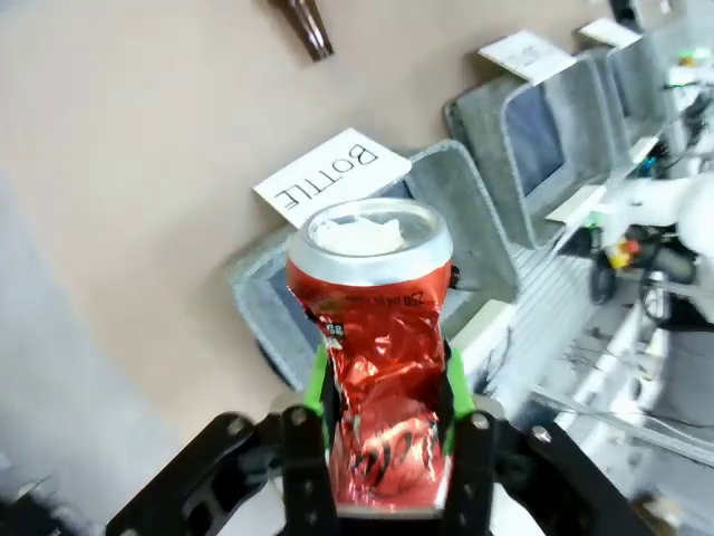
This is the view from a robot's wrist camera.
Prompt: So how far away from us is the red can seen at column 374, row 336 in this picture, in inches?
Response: Maybe 5.0 inches.

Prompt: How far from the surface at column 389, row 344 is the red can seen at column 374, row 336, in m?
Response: They're about 0.006 metres apart.

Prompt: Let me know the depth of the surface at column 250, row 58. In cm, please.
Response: Somewhere near 37.2 centimetres.

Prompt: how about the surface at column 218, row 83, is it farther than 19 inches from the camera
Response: no

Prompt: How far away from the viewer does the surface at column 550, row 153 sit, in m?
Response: Maybe 0.625 metres.

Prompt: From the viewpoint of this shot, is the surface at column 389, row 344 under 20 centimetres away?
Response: yes

